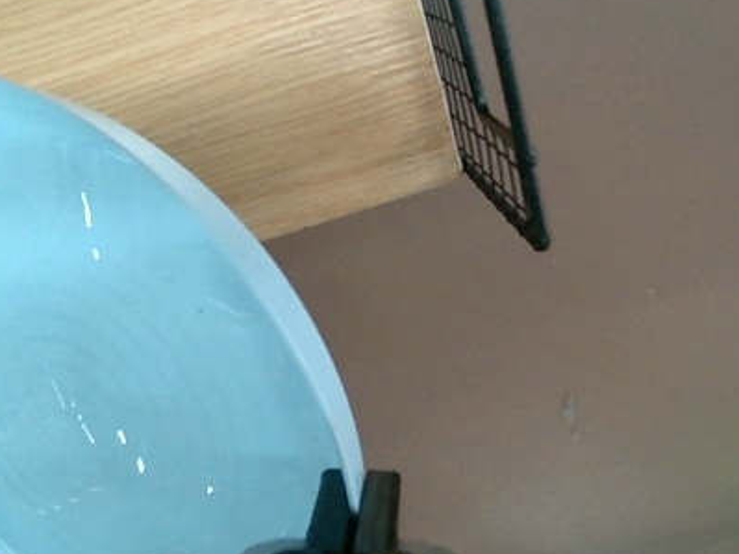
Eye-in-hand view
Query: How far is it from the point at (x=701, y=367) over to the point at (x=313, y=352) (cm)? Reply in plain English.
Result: About 45.8 centimeters apart.
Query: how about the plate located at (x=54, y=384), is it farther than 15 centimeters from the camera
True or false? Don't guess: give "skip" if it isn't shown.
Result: true
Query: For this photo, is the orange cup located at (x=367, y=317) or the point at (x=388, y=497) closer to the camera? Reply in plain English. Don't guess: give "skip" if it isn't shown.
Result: skip
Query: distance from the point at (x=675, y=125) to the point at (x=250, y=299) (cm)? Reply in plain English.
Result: I'd say 37.7 centimeters.
